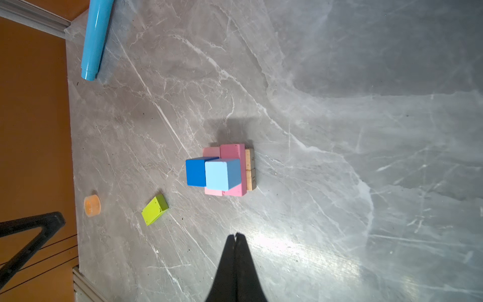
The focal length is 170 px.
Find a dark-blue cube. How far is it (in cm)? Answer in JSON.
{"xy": [195, 164], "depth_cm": 20.0}
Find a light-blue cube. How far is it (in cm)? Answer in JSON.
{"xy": [222, 170], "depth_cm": 18.1}
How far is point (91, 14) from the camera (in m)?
0.348
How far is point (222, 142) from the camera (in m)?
0.251
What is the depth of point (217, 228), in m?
0.264
